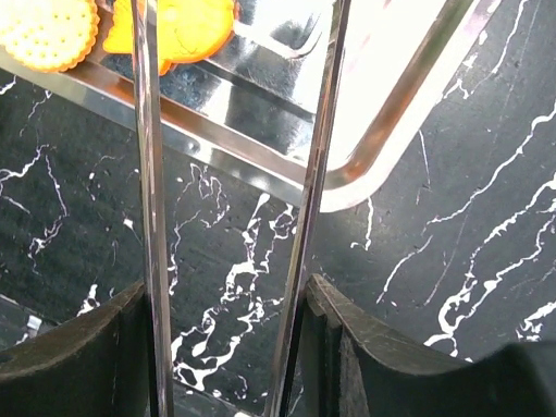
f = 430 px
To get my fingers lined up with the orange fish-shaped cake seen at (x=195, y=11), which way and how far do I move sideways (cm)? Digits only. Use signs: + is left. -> 1.5
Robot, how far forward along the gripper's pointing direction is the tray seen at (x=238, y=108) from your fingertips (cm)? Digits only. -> 10.8
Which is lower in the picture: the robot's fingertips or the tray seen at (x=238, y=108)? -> the robot's fingertips
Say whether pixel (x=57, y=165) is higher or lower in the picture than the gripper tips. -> higher
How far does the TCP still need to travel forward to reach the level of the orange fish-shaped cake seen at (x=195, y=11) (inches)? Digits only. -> 4.3
